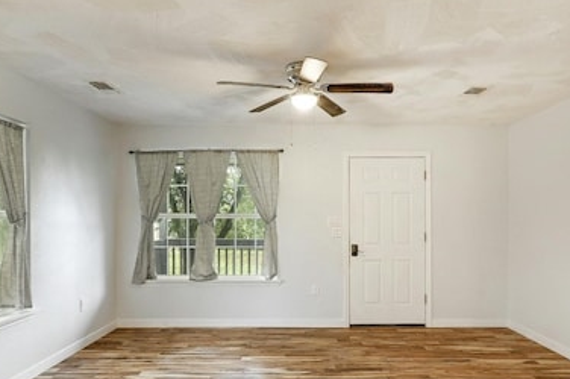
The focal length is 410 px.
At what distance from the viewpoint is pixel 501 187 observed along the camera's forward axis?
194 inches

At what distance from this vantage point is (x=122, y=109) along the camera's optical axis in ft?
14.3

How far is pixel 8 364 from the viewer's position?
3059 mm

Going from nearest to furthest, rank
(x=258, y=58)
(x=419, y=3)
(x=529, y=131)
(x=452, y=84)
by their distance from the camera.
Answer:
(x=419, y=3) → (x=258, y=58) → (x=452, y=84) → (x=529, y=131)

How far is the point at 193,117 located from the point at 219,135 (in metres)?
0.48

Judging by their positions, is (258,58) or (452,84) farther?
(452,84)

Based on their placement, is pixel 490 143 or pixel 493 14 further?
pixel 490 143

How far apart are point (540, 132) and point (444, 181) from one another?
1112 mm

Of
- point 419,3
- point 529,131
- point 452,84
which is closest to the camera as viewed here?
point 419,3

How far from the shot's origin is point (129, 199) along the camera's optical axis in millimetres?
5011

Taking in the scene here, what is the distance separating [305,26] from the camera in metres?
2.39

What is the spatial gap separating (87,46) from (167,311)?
325cm

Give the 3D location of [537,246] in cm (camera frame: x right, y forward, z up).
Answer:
(274, 432, -63)

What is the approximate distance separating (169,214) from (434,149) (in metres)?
3.35

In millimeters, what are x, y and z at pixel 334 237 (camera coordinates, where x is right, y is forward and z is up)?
(610, 4944, -598)

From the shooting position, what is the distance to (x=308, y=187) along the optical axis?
499cm

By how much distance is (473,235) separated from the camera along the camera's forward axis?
4.90 meters

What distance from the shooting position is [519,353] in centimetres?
382

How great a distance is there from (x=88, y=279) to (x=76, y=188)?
980 mm

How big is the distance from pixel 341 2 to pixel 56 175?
304cm

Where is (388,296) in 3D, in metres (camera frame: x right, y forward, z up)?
(1.28, 4.90, -1.32)

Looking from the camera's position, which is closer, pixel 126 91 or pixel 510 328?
pixel 126 91

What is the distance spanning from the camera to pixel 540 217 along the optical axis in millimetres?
4280
